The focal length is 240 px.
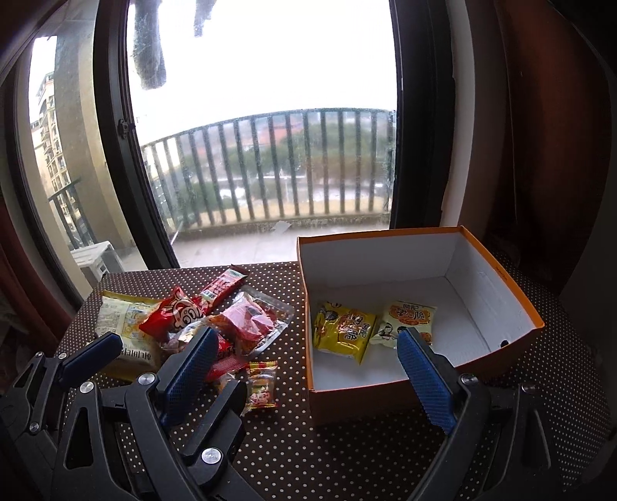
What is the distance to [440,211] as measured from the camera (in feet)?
1.764

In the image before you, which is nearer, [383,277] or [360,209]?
[383,277]

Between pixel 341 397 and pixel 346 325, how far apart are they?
14.3cm

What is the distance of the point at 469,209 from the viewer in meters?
0.451

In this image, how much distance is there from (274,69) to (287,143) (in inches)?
7.65

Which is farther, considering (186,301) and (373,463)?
(186,301)

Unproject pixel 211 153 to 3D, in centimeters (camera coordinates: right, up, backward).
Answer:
(-24.8, 28.1, -52.4)

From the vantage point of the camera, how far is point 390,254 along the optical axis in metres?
0.368

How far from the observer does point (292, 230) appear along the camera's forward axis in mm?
674

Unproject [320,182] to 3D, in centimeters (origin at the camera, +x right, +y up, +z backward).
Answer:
(2.8, 21.0, -59.0)

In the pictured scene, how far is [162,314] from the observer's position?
27.9cm

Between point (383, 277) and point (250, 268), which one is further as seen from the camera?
point (250, 268)

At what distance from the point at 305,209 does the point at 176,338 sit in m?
0.472

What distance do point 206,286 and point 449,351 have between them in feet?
1.435

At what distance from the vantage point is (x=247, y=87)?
42.6 cm

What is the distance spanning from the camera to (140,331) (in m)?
0.288

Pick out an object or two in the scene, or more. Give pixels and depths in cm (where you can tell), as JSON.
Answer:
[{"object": "large window", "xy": [270, 154]}, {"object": "dotted brown tablecloth", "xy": [293, 455], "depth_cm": 20.2}, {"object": "dark curtain", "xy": [540, 135]}, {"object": "orange box", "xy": [501, 358], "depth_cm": 19.5}]

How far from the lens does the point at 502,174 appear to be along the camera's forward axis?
38.0cm
